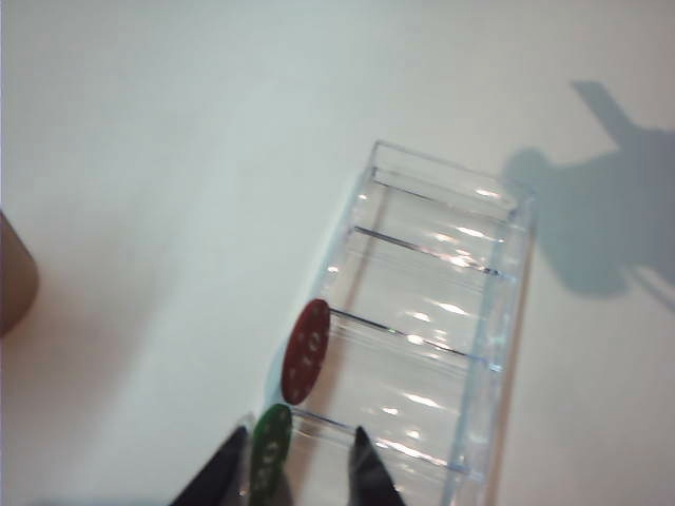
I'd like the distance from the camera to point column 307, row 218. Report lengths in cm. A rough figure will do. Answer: 22 cm
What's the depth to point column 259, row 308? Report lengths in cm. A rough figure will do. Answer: 20 cm
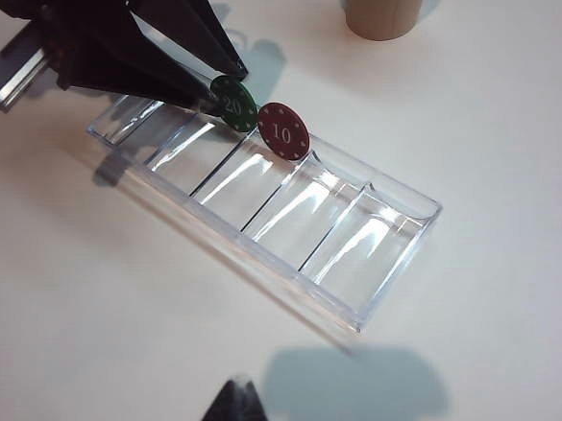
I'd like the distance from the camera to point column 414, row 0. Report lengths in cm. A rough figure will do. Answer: 29 cm
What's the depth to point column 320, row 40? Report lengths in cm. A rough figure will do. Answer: 33 cm
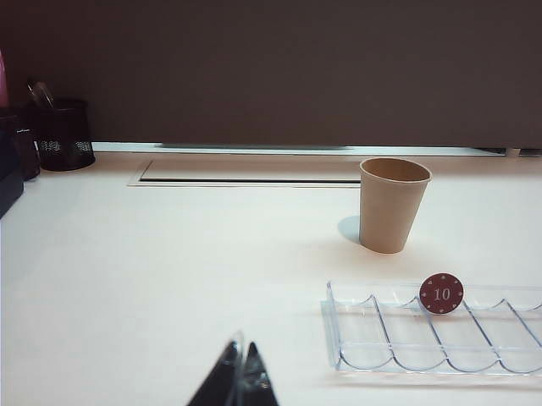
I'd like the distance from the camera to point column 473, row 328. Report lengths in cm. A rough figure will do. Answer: 33 cm
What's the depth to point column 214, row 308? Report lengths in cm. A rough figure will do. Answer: 34 cm
